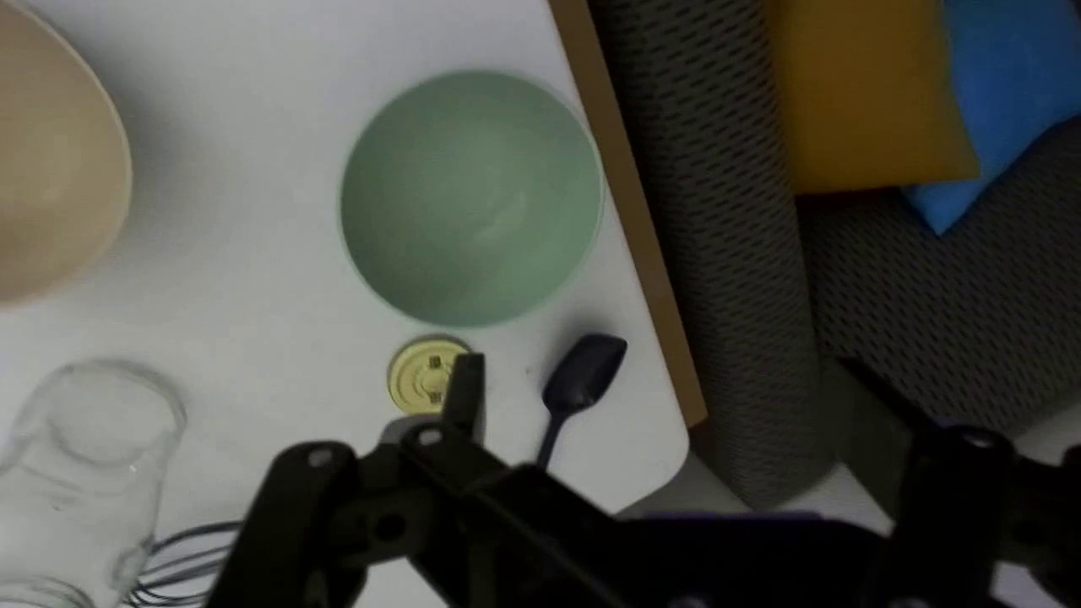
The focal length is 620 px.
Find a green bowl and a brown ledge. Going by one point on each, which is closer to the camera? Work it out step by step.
Green bowl: at (474, 203), depth: about 39.9 cm
Brown ledge: at (653, 278), depth: about 53.4 cm
Depths: 39.9 < 53.4
Closer: green bowl
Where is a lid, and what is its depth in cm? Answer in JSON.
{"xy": [415, 378], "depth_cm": 44.5}
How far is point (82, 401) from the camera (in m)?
0.369
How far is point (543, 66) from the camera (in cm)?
39.5
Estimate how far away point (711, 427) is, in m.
0.729
